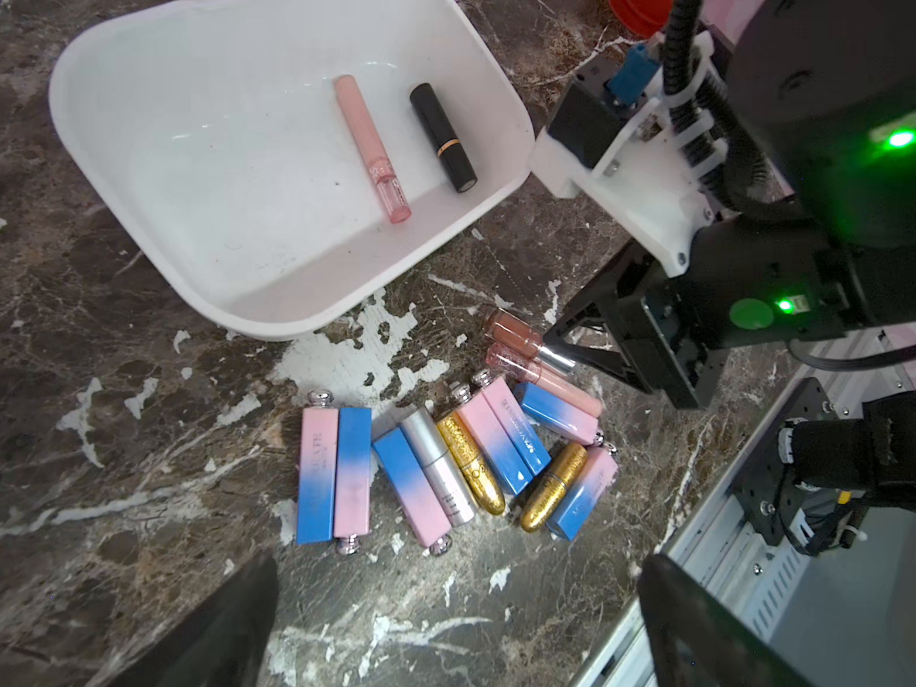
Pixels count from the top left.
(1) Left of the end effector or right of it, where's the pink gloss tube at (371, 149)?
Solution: left
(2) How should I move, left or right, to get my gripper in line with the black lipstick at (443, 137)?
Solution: left
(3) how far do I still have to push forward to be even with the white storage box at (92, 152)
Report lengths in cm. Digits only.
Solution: 13.6
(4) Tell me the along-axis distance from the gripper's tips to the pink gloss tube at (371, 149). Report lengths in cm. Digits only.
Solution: 24.7
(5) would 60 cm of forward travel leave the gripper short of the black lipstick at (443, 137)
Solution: no
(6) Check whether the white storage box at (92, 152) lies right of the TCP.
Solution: no
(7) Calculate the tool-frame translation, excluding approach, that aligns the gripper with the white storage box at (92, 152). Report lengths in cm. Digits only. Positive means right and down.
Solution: [-16.7, -8.3]
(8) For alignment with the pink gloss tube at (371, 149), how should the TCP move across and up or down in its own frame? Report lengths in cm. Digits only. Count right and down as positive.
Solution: [-6.2, -8.1]
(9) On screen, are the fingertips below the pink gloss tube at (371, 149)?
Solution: yes
